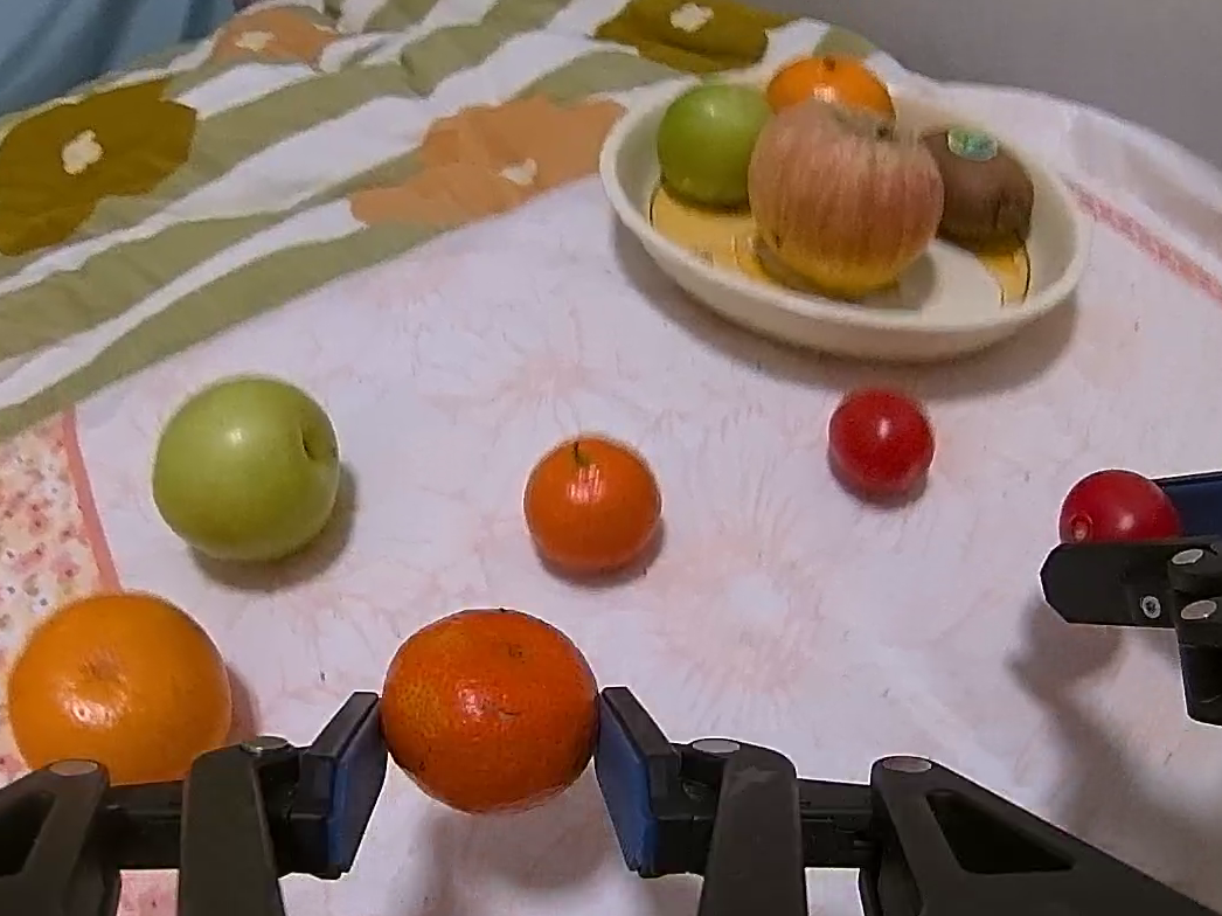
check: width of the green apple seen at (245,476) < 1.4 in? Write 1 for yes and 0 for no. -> 0
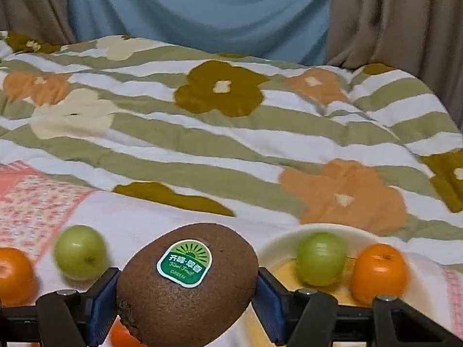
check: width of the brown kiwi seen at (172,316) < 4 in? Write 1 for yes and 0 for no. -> 1
